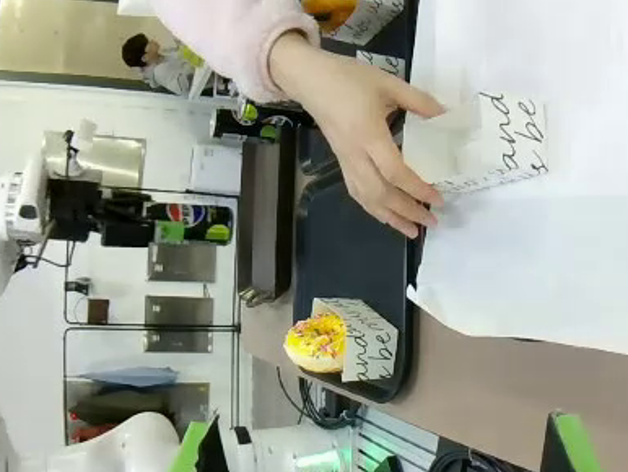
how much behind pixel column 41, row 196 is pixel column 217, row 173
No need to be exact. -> 3336 mm.
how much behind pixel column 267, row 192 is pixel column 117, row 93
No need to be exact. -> 3194 mm.
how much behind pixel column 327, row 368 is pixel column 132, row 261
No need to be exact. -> 3652 mm.
